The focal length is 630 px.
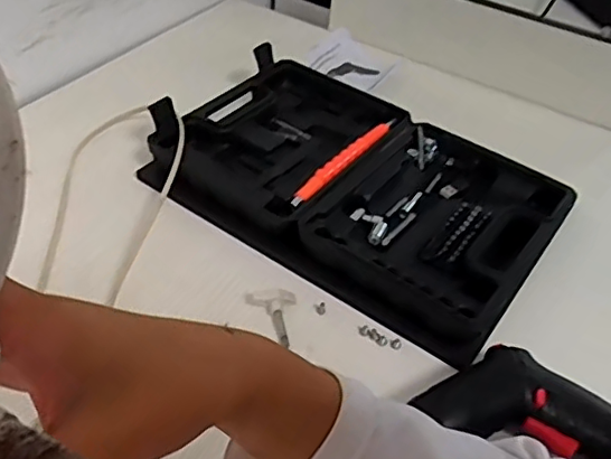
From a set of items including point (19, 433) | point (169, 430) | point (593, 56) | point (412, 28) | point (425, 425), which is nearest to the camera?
point (19, 433)

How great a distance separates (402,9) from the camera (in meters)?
0.770

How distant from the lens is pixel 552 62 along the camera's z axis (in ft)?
2.278

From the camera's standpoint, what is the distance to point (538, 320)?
0.821 metres

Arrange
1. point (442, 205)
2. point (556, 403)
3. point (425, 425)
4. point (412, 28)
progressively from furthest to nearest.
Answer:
point (412, 28) → point (442, 205) → point (556, 403) → point (425, 425)

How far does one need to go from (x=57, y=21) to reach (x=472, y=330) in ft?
1.687

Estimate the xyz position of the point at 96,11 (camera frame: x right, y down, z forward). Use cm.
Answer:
(-24.9, -26.0, 75.6)

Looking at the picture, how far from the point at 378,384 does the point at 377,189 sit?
0.578 ft

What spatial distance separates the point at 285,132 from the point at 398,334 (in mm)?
244

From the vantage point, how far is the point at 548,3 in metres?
0.965

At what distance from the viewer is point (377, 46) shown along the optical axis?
2.694ft

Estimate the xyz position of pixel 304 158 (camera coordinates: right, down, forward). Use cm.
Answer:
(-0.1, -6.7, 59.6)

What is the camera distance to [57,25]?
25.76 inches

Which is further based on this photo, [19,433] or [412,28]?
[412,28]

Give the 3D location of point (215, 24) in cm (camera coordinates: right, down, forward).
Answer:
(-12.3, -28.0, 86.3)

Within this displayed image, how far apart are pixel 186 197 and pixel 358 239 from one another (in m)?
0.159

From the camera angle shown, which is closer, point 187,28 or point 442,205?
point 442,205

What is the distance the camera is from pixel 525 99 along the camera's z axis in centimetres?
75.1

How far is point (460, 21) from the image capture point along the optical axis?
0.728 metres

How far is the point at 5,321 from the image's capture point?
0.583ft

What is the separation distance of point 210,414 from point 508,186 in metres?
0.437

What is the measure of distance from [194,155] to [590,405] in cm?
37.0

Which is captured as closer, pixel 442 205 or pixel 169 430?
pixel 169 430
